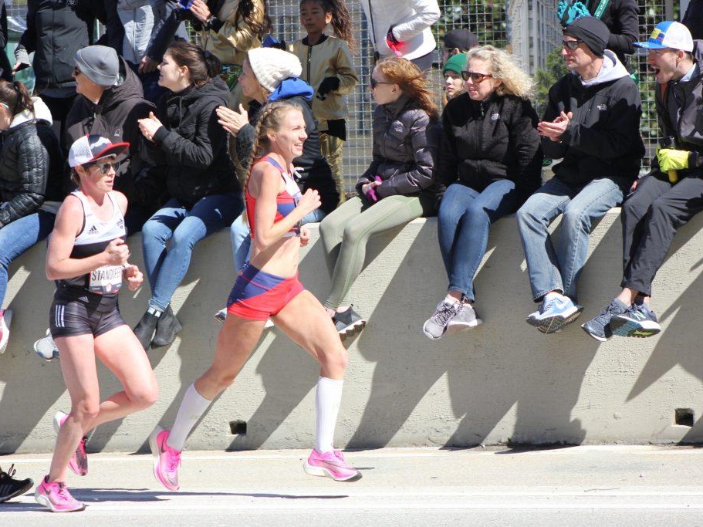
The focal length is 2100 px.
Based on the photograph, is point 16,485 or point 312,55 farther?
point 312,55

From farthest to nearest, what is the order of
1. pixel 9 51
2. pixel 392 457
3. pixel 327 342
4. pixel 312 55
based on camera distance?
pixel 9 51 > pixel 312 55 > pixel 392 457 > pixel 327 342

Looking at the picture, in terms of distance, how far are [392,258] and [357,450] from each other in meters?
1.35

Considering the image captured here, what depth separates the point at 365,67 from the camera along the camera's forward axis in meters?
21.4

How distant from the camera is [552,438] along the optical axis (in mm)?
13904

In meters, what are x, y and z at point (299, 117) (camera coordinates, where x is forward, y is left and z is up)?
(11.85, 0.30, 0.82)

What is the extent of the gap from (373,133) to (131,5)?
12.5ft

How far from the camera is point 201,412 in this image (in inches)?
479

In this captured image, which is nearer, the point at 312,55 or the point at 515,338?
the point at 515,338

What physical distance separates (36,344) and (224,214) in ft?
5.27

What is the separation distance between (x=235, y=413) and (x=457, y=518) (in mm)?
4441

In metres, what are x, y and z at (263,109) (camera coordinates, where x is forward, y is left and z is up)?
(12.08, 0.51, 0.89)

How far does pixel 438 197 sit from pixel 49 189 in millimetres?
3102

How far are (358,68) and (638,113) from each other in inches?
324

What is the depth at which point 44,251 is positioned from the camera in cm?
1556

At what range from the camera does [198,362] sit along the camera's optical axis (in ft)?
49.1

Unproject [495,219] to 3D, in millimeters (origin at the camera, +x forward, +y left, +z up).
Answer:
(13692, -936, 287)

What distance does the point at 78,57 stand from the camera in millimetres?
15000

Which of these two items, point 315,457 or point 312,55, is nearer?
point 315,457

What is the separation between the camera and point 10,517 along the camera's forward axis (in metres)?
11.5

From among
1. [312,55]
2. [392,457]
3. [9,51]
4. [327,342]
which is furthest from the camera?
[9,51]

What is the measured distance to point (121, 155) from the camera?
1285cm

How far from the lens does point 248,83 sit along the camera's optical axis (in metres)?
14.3
